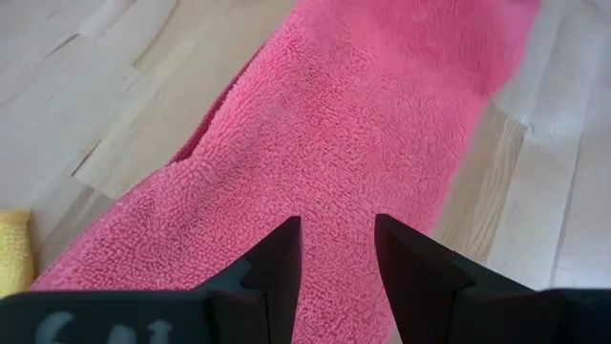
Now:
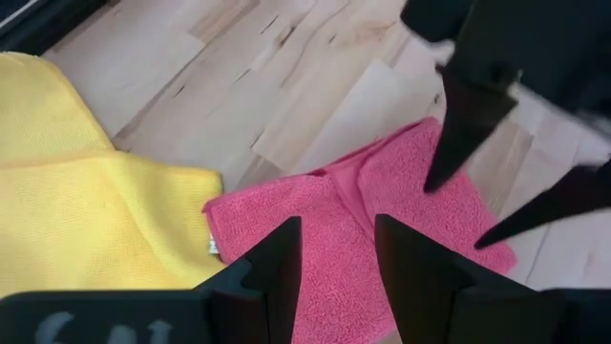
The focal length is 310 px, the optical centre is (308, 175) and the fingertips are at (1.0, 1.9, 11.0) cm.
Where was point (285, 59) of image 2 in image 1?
[145, 19]
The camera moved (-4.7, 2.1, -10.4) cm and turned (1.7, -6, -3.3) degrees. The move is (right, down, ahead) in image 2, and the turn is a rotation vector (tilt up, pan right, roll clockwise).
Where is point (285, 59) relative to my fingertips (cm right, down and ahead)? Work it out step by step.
Same point in image 1: (145, 19)
Lens distortion: small
With the camera's turn undone = (145, 19) rotated by (-1.7, 6, 3.3) degrees = (195, 29)
Disparity in x = 195 − 285 = -90 px
Pixels from centre = 195 − 308 = -113 px
Depth = (focal length × move right − pixels from centre × move ahead) / disparity = (310 × (-4.7) − (-113) × (-10.4)) / (-90) = (-1457 − 1175.2) / (-90) = -2632.2 / (-90) = 29.2 cm
Right of the camera = (x − centre x) × depth / focal length = (285 − 308) × 29.2 / 310 = -2.2 cm
Down from the camera = (y − centre y) × depth / focal length = (59 − 175) × 29.2 / 310 = -10.9 cm
Offset = (right, down, depth) − fingertips = (-2.2, -10.9, 29.2) − (1.0, 1.9, 11.0) = (-3.2, -12.8, 18.2) cm
Would closing now pinch that exact spot? no
